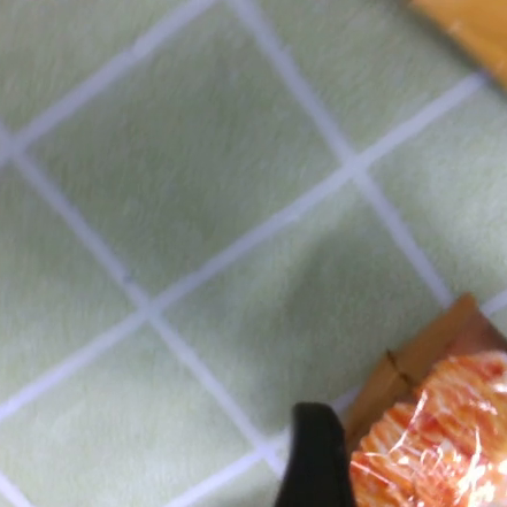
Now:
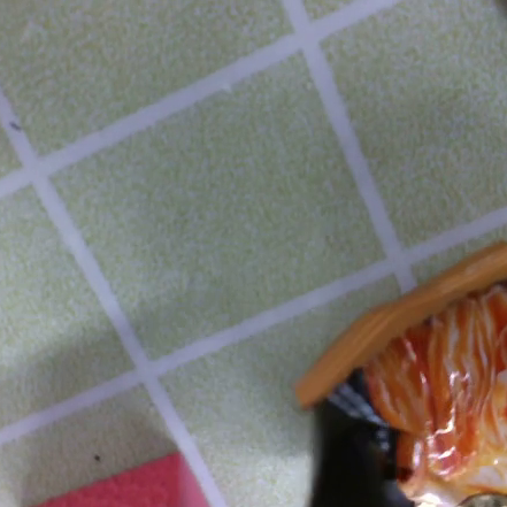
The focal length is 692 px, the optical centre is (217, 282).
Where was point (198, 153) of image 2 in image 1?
[279, 271]
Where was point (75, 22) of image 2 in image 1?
[164, 190]
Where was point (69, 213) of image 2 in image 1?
[181, 337]
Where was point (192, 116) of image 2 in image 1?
[270, 244]
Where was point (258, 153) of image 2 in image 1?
[329, 262]
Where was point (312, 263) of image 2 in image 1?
[387, 340]
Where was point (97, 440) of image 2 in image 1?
out of view
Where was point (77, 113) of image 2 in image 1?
[176, 259]
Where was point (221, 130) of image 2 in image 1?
[296, 250]
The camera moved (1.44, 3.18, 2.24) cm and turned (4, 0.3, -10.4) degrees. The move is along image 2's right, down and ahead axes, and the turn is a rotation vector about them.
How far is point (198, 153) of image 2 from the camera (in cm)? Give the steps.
Same point in image 1: (279, 271)
Lens distortion: small
Corrected for the turn = (279, 271) rotated by (-4, -0.3, 10.4) degrees = (272, 330)
Parallax in y = 330 − 153 = 177 px
Pixels from centre = 330 − 282 = 48 px
Depth = (focal length × move down − pixels from centre × move ahead) ÷ parallax = (692 × 3.18 − 48 × 2.24) ÷ 177 = (2200.56 − 107.52) ÷ 177 = 2093.04 ÷ 177 = 11.8 cm
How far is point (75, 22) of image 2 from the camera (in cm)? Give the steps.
Same point in image 1: (164, 190)
Lens distortion: small
Corrected for the turn = (164, 190) rotated by (-4, -0.3, 10.4) degrees = (174, 230)
Parallax in y = 230 − 22 = 208 px
Pixels from centre = 230 − 282 = -52 px
Depth = (focal length × move down − pixels from centre × move ahead) ÷ parallax = (692 × 3.18 − (-52) × 2.24) ÷ 208 = (2200.56 − (-116.48)) ÷ 208 = 2317.04 ÷ 208 = 11.1 cm
